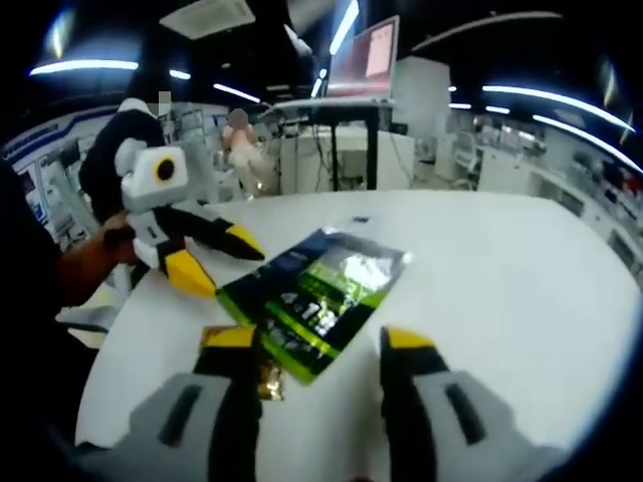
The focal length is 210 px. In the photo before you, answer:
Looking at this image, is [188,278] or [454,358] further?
[188,278]

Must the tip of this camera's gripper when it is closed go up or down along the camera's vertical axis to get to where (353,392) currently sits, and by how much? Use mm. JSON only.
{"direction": "down", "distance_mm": 38}

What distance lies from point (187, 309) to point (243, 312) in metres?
0.06

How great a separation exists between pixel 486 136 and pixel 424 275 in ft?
16.25

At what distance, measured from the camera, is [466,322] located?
132mm

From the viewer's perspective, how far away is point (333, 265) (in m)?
0.21

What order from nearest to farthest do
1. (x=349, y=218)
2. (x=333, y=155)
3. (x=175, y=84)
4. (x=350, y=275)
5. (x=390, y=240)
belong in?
(x=350, y=275) → (x=390, y=240) → (x=349, y=218) → (x=333, y=155) → (x=175, y=84)

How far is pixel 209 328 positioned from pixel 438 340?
0.578ft

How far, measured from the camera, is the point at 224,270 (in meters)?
0.21

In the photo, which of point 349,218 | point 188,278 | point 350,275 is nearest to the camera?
point 188,278

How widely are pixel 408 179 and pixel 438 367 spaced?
6.748ft

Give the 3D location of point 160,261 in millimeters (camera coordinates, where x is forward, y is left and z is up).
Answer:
(131, 127, -19)

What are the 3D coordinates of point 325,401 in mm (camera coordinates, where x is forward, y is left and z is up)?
(97, -3, -97)

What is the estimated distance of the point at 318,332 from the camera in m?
0.14

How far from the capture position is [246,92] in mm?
4033

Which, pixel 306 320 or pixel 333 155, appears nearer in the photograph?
pixel 306 320

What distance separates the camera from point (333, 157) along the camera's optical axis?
1.41m

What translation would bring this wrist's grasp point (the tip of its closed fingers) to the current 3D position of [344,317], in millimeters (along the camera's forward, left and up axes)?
(24, -6, -6)

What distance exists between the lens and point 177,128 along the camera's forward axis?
387.3 cm

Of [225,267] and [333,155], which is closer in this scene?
[225,267]

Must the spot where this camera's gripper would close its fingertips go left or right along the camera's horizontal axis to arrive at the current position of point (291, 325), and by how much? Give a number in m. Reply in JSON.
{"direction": "left", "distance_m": 0.033}

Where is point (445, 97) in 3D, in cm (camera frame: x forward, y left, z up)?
(316.0, -264.7, 296.1)

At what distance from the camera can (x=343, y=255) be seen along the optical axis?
0.22 metres

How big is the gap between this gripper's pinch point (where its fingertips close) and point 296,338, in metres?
0.03

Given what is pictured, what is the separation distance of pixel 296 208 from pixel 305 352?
0.24m

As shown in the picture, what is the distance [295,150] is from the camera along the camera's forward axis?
159.2cm

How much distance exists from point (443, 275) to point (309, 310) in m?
0.14
